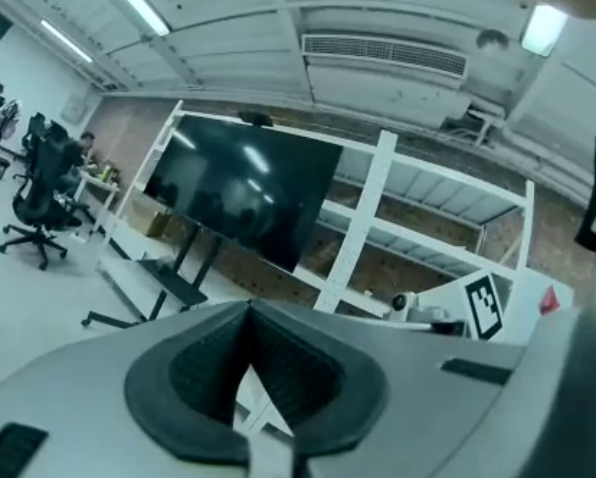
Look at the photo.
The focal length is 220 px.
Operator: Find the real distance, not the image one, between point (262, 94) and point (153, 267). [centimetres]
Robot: 222.1 cm.
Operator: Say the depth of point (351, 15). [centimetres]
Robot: 120.9 cm.
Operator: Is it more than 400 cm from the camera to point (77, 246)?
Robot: No.
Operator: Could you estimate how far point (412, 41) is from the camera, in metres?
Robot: 1.272 m.
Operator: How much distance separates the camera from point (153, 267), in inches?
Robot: 46.3 in.
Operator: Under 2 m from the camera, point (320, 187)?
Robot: Yes.
